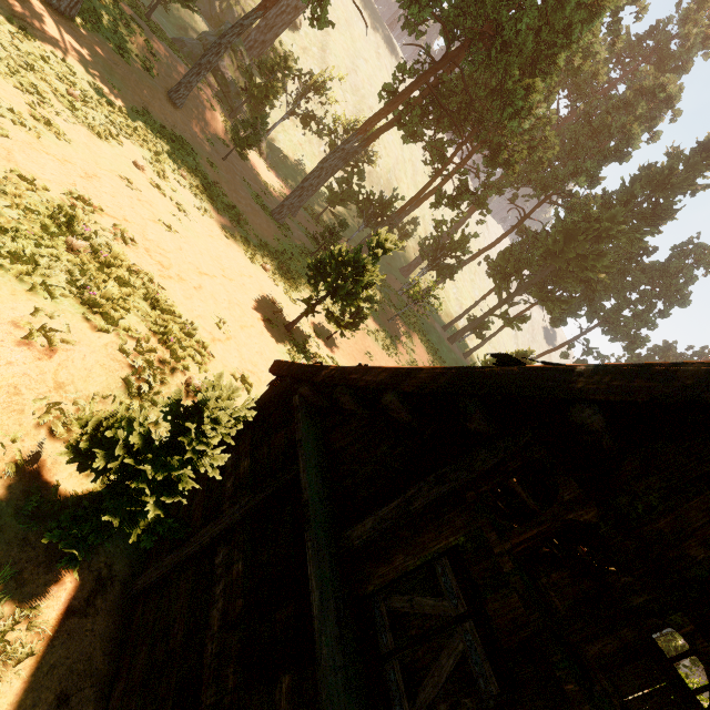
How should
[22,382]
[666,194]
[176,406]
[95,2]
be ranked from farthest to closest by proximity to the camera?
[666,194] → [95,2] → [22,382] → [176,406]

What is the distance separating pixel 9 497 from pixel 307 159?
44.2 metres

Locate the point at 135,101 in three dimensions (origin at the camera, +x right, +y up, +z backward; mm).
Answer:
(-9875, 11425, -16000)

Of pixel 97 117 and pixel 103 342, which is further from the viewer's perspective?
pixel 97 117

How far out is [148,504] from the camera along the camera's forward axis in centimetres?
424

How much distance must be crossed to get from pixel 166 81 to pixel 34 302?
19891mm

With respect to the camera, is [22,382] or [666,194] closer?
[22,382]

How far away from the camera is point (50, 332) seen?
584 cm

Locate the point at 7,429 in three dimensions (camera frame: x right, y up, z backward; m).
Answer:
(-4.92, -1.06, -5.02)

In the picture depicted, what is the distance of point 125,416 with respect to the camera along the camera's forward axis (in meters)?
4.46

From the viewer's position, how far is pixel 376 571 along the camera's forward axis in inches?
142

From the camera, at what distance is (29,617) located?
4355mm

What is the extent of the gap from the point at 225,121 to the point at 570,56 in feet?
87.5

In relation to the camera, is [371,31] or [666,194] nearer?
[666,194]

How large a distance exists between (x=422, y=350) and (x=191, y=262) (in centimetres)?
2691

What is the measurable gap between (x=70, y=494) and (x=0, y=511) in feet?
3.05

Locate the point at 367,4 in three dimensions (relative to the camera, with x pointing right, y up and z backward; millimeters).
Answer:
(2543, 69755, -70750)

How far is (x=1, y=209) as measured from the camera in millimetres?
6629

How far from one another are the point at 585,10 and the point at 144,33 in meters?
24.1

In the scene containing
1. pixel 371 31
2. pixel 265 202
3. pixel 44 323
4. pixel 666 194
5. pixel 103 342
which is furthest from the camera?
pixel 371 31

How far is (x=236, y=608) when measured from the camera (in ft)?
13.1

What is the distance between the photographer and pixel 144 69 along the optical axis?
17.7 metres

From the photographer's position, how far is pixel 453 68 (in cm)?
2447
